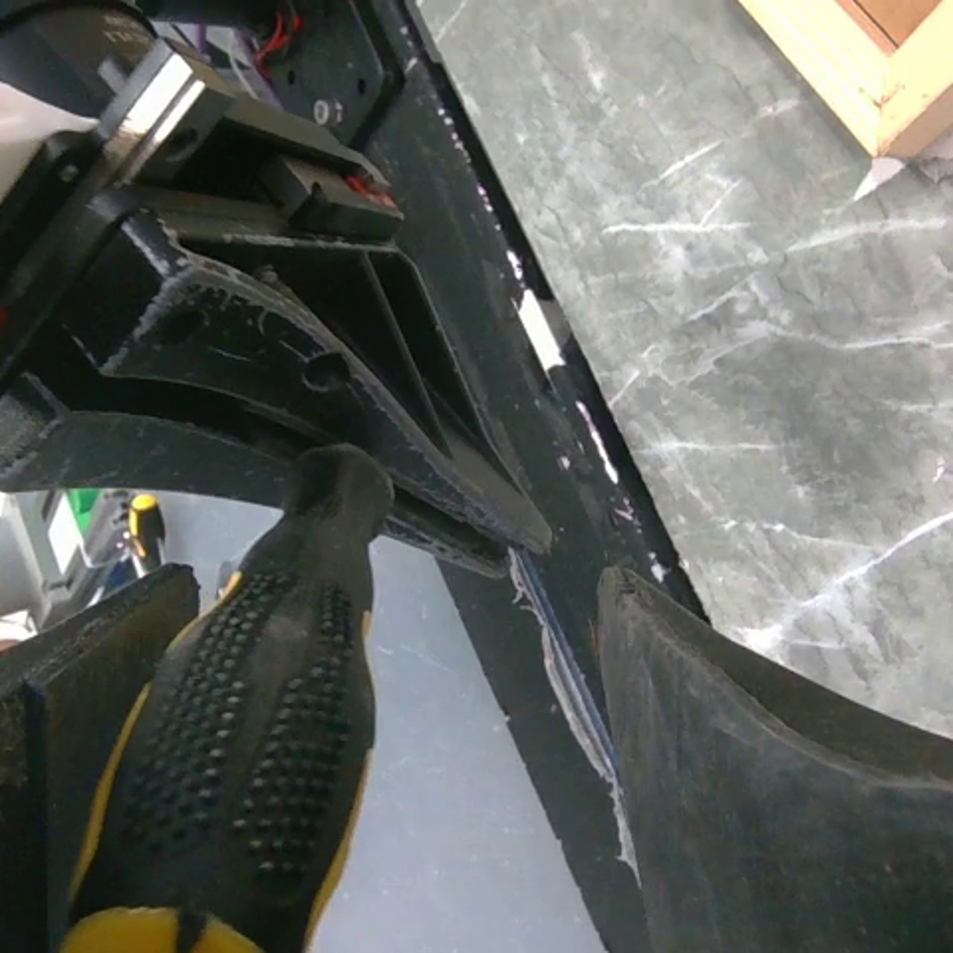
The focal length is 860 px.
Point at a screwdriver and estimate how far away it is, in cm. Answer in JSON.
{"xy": [235, 775], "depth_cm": 8.6}
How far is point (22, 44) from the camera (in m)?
0.15
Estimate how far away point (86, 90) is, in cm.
14.7
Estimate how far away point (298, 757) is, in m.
0.09
